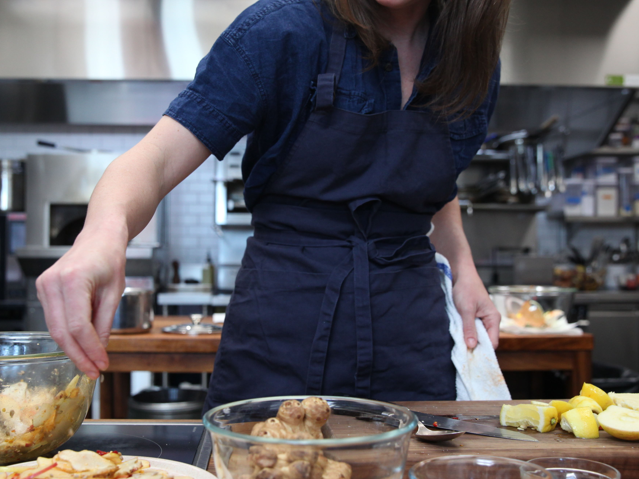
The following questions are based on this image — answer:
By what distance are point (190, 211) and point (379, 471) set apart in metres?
4.55

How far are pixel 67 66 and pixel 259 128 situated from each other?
3130 mm

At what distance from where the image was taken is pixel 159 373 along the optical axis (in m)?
3.84

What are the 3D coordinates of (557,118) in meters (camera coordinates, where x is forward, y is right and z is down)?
(4.46, 1.50, -0.77)

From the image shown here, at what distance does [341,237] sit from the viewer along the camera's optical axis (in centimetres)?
120

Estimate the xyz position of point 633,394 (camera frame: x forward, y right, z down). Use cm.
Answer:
(101, 44, 22)

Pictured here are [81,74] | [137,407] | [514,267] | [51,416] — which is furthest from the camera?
[514,267]

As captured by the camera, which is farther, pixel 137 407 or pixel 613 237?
pixel 613 237

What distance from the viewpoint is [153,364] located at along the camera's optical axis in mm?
2380

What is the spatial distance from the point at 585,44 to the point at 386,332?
3.56 metres

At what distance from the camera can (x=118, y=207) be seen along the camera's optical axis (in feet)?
2.65

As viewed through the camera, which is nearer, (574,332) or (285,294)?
(285,294)

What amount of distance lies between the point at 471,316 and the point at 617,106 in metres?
3.58

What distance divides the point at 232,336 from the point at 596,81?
11.8 feet

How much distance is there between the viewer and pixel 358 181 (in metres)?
1.19

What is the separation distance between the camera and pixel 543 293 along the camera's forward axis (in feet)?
8.95

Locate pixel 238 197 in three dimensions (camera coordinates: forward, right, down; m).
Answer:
(4.54, -0.53, -0.28)

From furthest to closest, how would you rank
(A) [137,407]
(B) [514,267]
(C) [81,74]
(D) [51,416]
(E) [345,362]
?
(B) [514,267] → (C) [81,74] → (A) [137,407] → (E) [345,362] → (D) [51,416]

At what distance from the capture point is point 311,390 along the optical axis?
1153mm

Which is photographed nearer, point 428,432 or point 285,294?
point 428,432

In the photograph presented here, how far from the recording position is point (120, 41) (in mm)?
3932

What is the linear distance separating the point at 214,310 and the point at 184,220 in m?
0.96

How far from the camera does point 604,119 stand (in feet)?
15.1
